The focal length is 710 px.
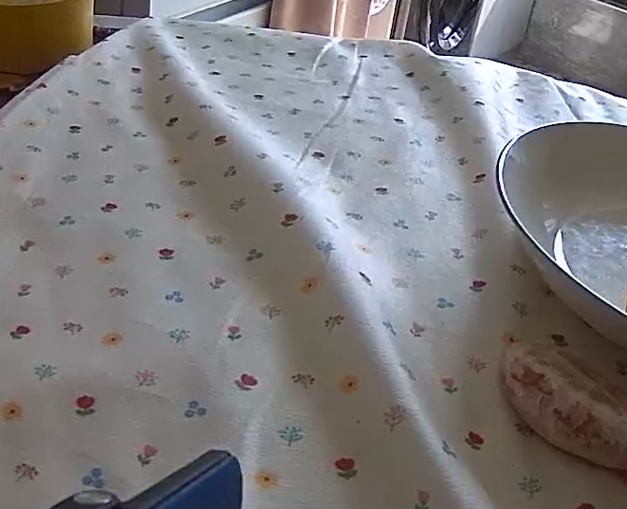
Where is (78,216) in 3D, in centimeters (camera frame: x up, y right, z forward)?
(1.8, -10.8, 30.9)

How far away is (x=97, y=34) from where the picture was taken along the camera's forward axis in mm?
511

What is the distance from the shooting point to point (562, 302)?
0.961 feet

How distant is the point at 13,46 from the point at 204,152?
192mm

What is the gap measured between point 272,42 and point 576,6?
249.3 cm

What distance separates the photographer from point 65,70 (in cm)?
41.0

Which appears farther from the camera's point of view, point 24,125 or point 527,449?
point 24,125

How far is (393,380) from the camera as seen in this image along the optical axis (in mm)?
239

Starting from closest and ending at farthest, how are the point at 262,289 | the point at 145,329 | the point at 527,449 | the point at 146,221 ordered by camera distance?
the point at 527,449
the point at 145,329
the point at 262,289
the point at 146,221

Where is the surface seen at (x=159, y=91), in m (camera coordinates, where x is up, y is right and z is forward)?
(0.097, -0.095, 0.413)

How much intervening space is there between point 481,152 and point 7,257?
0.847 feet

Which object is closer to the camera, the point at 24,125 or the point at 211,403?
the point at 211,403

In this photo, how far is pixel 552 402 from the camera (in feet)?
0.726

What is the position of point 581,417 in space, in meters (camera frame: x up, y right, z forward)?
(-0.053, 0.086, 0.213)

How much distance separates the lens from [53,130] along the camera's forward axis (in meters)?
0.364

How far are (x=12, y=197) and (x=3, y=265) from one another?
1.95 inches

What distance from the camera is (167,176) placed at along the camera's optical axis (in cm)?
34.6

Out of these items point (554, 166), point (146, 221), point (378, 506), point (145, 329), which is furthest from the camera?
point (554, 166)

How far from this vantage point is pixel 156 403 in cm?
22.8

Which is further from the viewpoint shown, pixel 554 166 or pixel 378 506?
pixel 554 166

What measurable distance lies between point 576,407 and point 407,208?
155 millimetres

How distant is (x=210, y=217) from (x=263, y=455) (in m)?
0.135

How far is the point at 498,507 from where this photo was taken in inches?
8.13
